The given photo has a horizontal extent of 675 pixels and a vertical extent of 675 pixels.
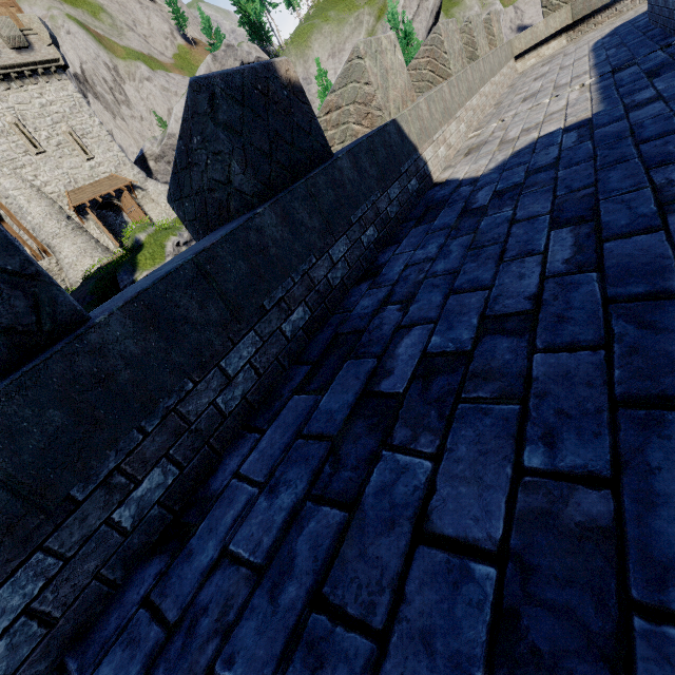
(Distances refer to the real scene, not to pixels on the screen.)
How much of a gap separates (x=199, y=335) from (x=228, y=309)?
0.27 metres

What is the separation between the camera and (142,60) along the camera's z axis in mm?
51875

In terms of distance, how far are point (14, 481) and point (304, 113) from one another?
364cm

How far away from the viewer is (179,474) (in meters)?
1.93

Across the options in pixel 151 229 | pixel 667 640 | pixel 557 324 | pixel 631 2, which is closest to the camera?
pixel 667 640

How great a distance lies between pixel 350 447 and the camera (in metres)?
1.68

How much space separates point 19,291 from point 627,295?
2953mm

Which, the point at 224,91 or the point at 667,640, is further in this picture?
the point at 224,91

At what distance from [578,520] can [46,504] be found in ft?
6.76

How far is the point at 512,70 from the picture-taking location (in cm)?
1103

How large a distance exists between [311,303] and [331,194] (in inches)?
44.1

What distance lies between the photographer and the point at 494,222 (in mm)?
2945

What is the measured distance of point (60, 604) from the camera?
1494 mm

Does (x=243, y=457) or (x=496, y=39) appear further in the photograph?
(x=496, y=39)

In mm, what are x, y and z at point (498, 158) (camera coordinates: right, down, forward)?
(2117, -2353, 4441)

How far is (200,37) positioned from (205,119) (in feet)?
270

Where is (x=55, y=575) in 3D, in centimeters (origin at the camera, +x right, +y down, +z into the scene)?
(-124, 105, 149)

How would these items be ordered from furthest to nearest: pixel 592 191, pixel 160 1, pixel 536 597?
pixel 160 1
pixel 592 191
pixel 536 597

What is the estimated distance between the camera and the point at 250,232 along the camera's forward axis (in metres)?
2.44

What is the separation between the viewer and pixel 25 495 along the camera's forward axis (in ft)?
4.70

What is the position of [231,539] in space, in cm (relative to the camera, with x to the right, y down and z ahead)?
(-48, 92, 154)

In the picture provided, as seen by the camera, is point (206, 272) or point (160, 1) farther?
point (160, 1)

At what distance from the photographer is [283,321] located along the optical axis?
8.59 feet
